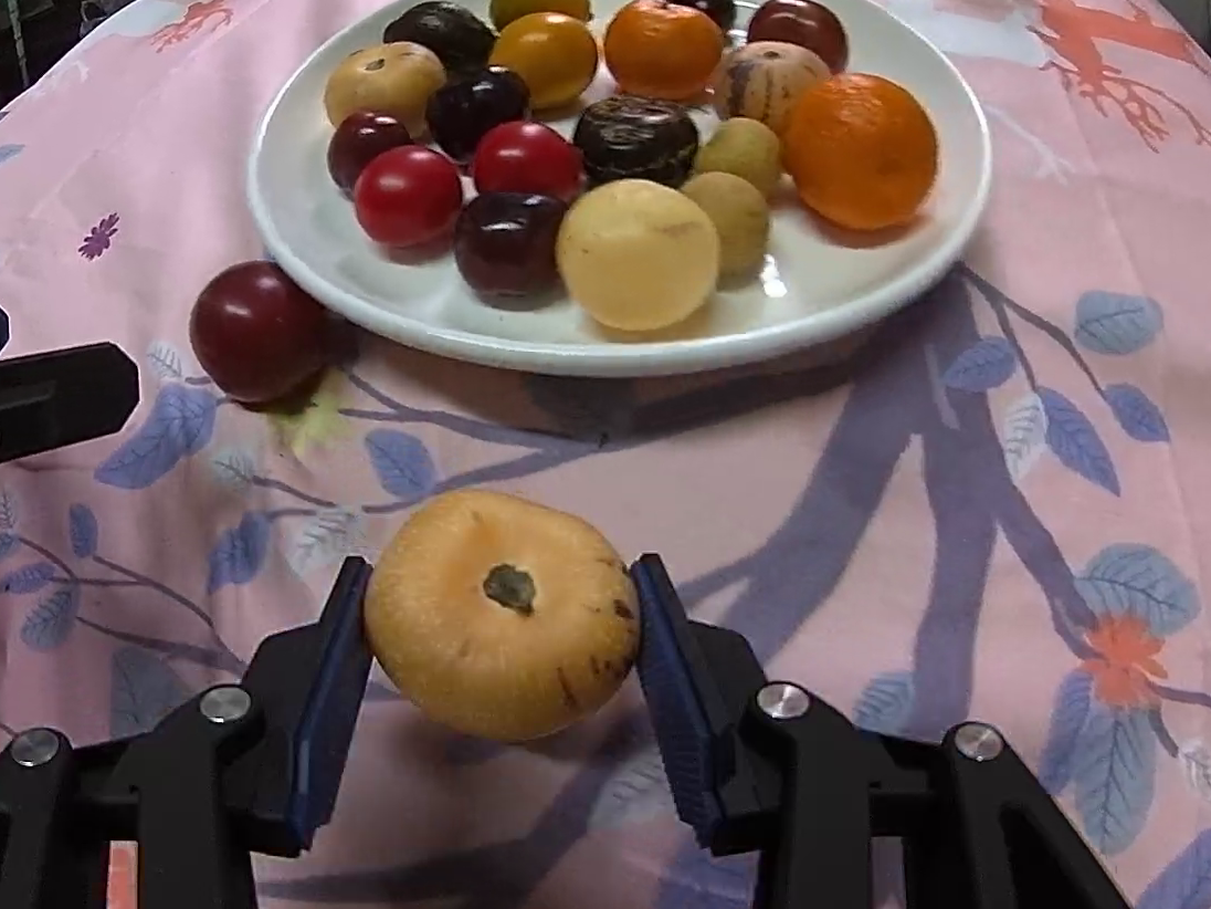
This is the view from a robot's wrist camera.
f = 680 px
Operator: The yellow-orange round fruit @ column 501, row 609 stays where it is. Does the white plate @ column 820, row 285 need to be moved left or right to reach it?
Robot: left
Operator: In the image, going from the yellow-orange round fruit @ column 501, row 609 to the white plate @ column 820, row 285, is the direction up or down?
Robot: up
Operator: Would the yellow-orange round fruit @ column 501, row 609 be narrow enough to fit between fingers spread 8.5 cm apart? Reply YES or NO.
Robot: YES
Operator: Does moving the white plate @ column 820, row 285 to where the yellow-orange round fruit @ column 501, row 609 is mean moving it farther from the camera or closer to the camera?
Robot: closer
